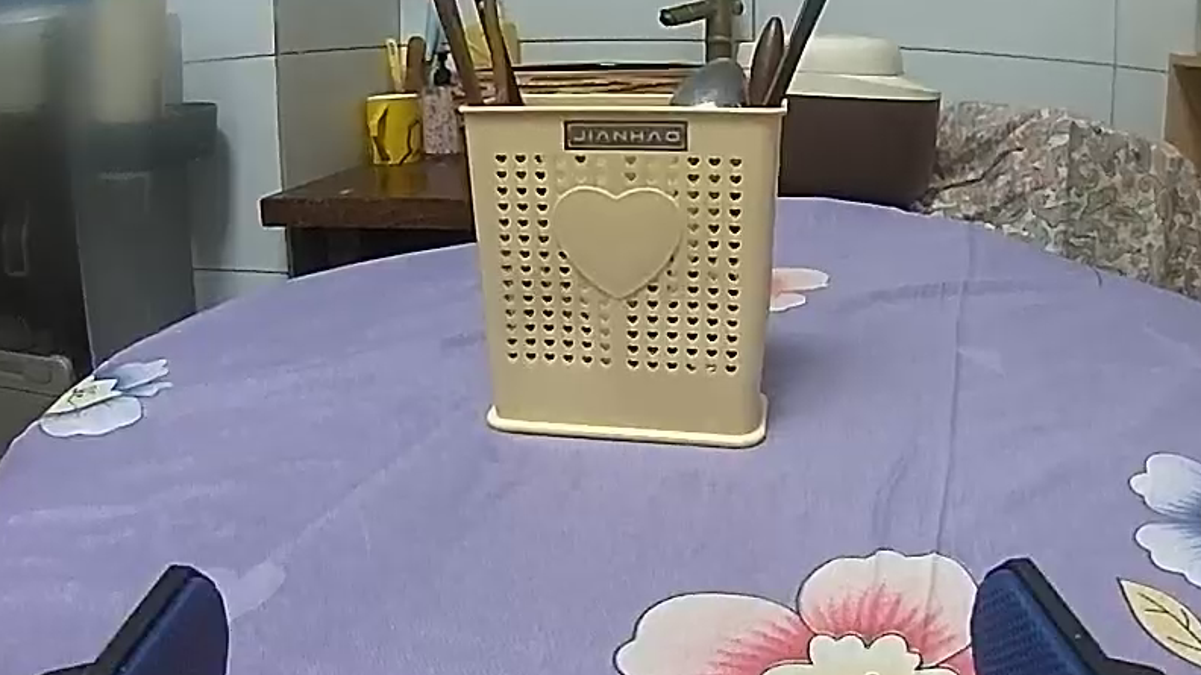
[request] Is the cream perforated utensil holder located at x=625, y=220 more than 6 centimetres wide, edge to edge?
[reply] yes
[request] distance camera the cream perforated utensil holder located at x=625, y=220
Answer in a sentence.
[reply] Looking through the camera, the cream perforated utensil holder located at x=625, y=220 is about 399 millimetres away.
